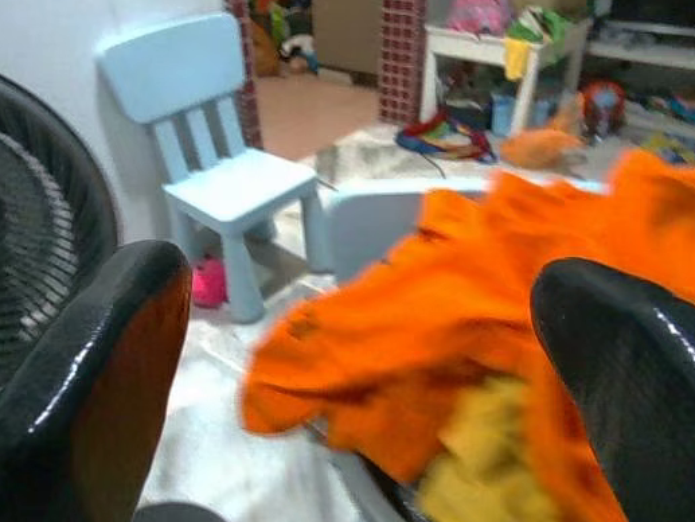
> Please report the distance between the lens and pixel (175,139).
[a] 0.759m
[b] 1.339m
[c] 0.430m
b
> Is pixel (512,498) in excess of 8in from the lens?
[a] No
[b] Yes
b
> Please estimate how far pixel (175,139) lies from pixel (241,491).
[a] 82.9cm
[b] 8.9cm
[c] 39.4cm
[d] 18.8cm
a
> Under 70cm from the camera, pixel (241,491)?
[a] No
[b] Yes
a
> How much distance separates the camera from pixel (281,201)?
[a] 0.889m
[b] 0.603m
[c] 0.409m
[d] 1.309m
d
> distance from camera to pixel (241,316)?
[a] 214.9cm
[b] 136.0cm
b
